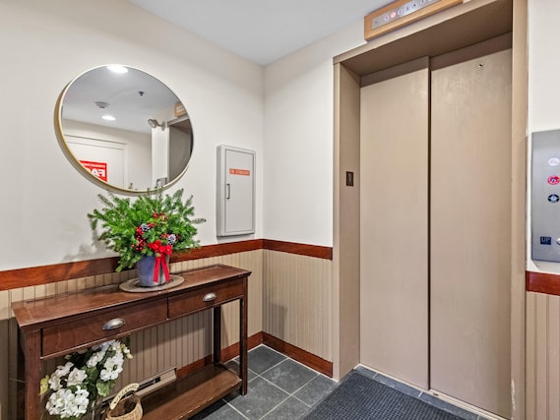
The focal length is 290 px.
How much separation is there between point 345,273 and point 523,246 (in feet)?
3.70

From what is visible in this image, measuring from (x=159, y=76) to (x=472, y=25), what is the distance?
2.01 meters

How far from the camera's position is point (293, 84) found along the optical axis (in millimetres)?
2478

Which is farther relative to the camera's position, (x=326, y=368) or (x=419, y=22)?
(x=326, y=368)

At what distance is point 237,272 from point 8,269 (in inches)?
46.7

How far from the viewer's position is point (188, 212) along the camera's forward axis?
180 centimetres

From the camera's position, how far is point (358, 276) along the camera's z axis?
2.38 meters

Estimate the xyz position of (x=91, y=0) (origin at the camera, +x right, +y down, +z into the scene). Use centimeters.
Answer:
(-110, -122, 175)

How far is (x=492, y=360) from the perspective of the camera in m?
1.78

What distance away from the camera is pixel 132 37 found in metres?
1.92

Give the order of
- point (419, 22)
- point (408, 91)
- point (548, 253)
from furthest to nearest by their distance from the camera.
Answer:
point (408, 91) > point (419, 22) > point (548, 253)

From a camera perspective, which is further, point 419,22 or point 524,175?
point 419,22

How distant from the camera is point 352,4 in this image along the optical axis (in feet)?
6.15

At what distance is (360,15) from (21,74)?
2034 millimetres

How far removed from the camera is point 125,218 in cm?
162

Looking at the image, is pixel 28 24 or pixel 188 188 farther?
pixel 188 188

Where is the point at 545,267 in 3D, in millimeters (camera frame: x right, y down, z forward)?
(1302, 279, 1376)

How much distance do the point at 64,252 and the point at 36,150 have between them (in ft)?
1.84

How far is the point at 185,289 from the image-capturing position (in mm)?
1686

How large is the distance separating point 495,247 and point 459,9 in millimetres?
1420

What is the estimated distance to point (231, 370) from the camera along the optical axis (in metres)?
2.13

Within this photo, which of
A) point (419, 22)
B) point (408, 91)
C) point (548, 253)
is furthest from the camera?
point (408, 91)

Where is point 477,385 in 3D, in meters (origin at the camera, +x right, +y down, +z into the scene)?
(1.28, 1.13, 1.83)
